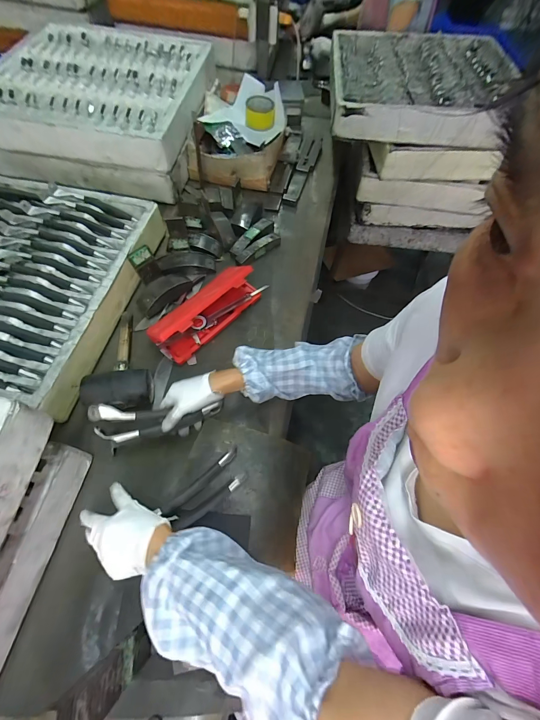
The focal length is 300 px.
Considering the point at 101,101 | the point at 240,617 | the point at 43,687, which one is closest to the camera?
the point at 240,617

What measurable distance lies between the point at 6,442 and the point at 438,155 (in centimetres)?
120.5

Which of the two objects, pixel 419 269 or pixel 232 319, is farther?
pixel 419 269

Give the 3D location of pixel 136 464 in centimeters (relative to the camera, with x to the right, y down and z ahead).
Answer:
(-24.5, 19.0, 55.4)

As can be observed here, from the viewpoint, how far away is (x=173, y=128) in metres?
0.812

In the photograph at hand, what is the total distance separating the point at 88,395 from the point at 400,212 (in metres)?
1.132

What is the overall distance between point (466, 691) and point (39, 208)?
3.232ft

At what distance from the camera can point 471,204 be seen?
103.7cm

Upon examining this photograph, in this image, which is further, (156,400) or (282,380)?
(156,400)

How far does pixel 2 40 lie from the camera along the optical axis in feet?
4.338

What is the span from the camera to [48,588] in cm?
46.8

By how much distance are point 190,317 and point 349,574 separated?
1.684 ft

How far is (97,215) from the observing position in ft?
2.414

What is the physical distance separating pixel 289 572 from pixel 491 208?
1.254m

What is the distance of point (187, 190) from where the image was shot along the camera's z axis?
3.042ft

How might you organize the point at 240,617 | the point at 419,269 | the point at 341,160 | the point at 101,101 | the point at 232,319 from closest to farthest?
the point at 240,617 < the point at 232,319 < the point at 101,101 < the point at 341,160 < the point at 419,269

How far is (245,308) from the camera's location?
0.700 m

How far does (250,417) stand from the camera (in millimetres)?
593

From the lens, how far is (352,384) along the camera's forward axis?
19.47 inches

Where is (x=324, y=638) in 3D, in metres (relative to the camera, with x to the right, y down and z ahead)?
(0.050, 0.255, 0.278)

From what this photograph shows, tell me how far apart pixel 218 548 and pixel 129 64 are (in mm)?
1269

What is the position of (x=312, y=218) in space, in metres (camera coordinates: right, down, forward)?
(0.130, -0.433, 0.925)

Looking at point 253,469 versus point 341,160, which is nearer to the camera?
point 253,469
